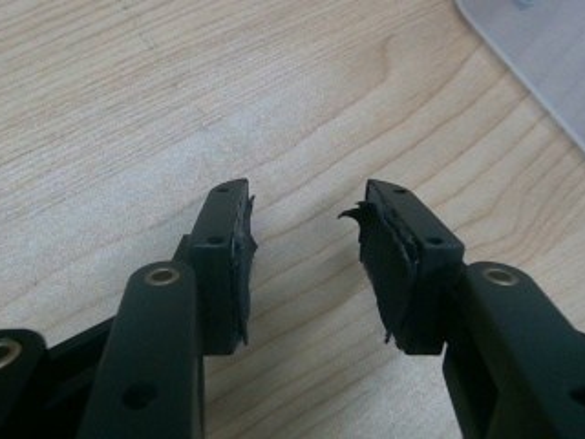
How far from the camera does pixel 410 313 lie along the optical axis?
0.08 m

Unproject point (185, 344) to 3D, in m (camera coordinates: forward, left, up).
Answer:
(0.057, 0.015, -0.018)

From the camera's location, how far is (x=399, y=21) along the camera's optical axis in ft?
0.46

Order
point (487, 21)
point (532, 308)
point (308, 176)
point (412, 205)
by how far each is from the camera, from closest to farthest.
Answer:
point (532, 308)
point (412, 205)
point (308, 176)
point (487, 21)

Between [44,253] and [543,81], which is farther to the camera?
[543,81]

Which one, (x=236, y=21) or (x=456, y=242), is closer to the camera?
(x=456, y=242)

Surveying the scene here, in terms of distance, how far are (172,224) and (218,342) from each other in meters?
0.04

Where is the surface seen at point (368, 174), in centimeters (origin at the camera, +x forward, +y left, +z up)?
(12.0, -2.3, 1.3)

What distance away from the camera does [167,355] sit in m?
0.06

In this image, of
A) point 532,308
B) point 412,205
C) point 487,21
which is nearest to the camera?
point 532,308

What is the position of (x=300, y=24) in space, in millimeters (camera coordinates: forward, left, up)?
(133, -3, 65)

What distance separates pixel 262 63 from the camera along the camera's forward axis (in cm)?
12.7

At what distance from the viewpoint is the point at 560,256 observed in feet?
0.39

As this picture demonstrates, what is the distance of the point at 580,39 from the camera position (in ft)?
0.47

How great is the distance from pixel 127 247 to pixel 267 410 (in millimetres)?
56

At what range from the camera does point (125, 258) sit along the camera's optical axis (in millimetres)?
104

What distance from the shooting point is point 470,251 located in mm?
117

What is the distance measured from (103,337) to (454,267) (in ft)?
0.21

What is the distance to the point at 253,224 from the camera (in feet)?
0.37

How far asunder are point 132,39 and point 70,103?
29mm

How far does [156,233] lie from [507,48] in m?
0.13

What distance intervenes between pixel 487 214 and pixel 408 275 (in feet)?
0.19

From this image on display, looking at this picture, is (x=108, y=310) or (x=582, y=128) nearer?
(x=108, y=310)
